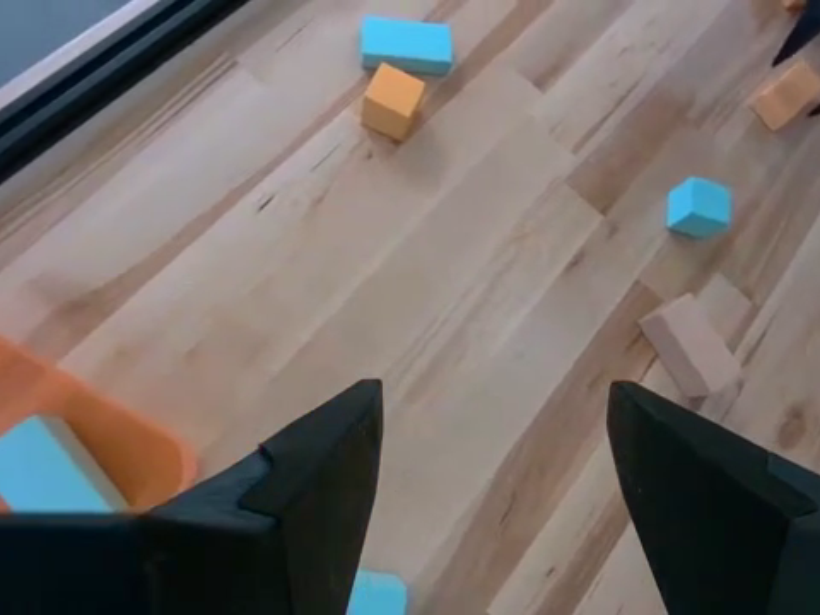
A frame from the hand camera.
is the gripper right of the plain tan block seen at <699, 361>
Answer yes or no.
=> No
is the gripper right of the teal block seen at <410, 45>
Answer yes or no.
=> Yes
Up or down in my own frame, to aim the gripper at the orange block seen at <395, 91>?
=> Up
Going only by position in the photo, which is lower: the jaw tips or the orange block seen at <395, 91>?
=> The jaw tips
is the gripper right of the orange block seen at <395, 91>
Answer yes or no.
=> Yes
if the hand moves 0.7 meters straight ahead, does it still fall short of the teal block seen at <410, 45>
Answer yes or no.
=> No
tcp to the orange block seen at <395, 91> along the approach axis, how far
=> 27.3 centimeters
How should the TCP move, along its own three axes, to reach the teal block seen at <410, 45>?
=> Left 4.1 centimeters, up 9.8 centimeters, forward 31.2 centimeters
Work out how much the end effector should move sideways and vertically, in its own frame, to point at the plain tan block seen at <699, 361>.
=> Right 14.5 centimeters, down 9.4 centimeters
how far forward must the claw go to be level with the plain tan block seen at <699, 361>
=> 22.4 centimeters
